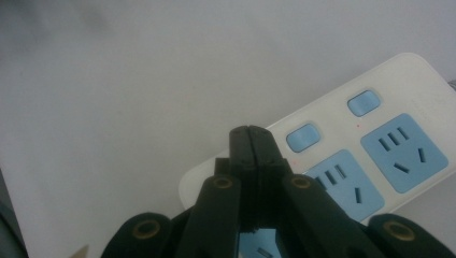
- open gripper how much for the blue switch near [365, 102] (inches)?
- 0.4 in
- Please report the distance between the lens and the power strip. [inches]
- 5.0 in
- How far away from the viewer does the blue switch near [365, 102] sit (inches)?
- 5.3 in
